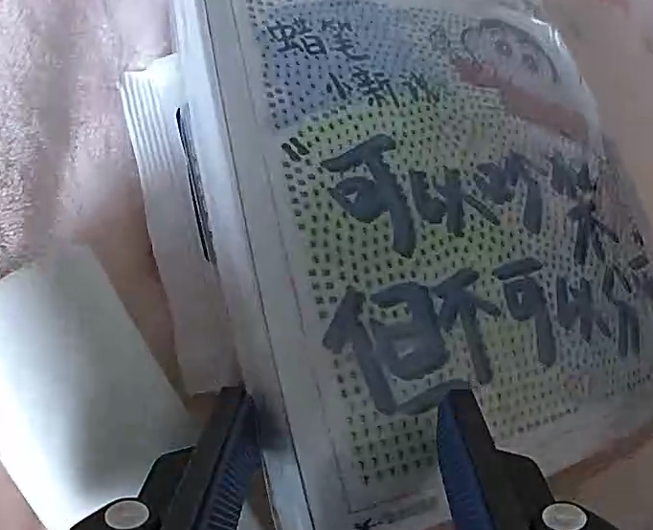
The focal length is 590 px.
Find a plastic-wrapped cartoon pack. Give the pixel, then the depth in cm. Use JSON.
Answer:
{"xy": [423, 246], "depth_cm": 14.5}

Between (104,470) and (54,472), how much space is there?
1.0cm

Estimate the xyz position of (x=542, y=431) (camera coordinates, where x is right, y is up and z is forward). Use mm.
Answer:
(59, -46, 149)

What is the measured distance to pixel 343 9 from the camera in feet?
0.52

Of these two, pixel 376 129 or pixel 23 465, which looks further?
pixel 376 129

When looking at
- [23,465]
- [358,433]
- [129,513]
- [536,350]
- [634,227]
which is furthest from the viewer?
[634,227]

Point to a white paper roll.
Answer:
[50,389]

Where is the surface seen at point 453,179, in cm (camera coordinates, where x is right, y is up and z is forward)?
(3.4, 2.3, 15.6)

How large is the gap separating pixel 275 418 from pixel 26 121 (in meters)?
0.09

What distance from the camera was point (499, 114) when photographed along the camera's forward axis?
175mm

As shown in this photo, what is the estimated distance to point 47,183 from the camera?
127 mm

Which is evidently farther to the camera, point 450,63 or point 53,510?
point 450,63

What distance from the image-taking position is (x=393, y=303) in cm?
13.6

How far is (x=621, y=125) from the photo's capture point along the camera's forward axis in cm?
34.1

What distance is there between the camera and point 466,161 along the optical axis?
161mm

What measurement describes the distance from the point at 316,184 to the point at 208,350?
4.6 cm

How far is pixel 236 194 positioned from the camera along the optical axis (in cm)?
12.8

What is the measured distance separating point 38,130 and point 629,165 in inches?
13.17

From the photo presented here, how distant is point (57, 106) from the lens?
0.13 meters
